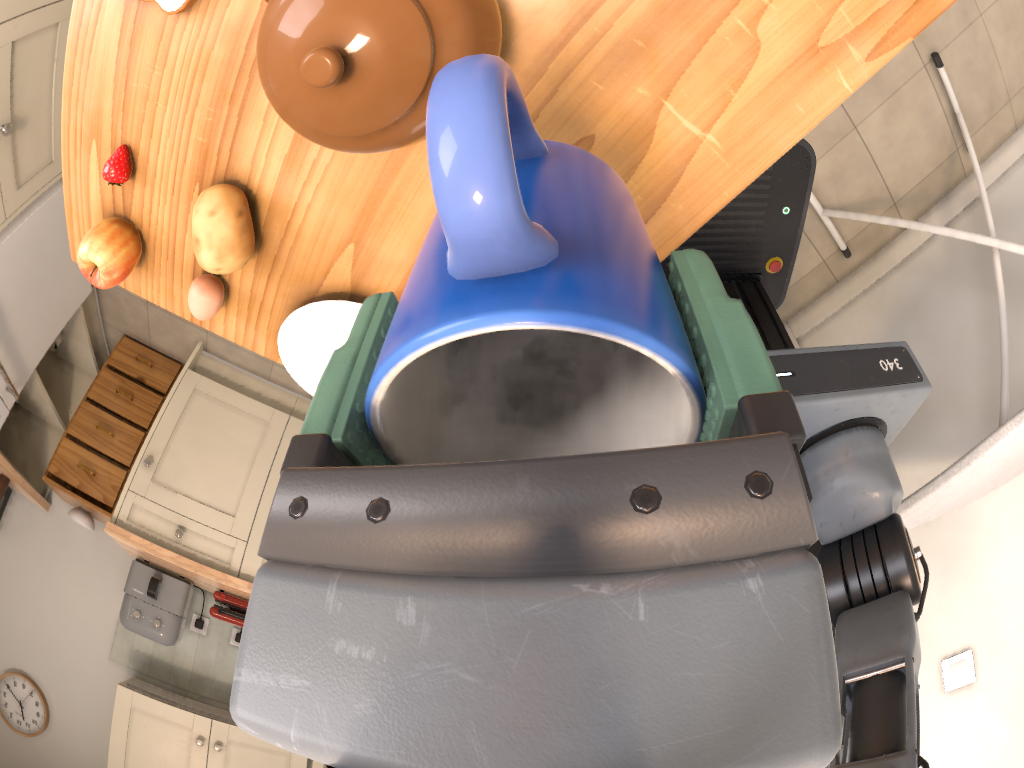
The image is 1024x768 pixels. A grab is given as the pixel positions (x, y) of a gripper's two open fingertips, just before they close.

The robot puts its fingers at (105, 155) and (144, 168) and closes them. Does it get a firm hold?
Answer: Yes

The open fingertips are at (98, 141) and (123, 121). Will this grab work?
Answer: No

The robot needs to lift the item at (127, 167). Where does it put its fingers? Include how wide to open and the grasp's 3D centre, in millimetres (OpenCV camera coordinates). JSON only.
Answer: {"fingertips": [[115, 130], [131, 192]], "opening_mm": 72, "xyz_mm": [-385, -220, 270]}

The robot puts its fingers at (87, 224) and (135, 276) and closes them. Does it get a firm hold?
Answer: Yes

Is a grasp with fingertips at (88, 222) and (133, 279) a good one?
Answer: Yes

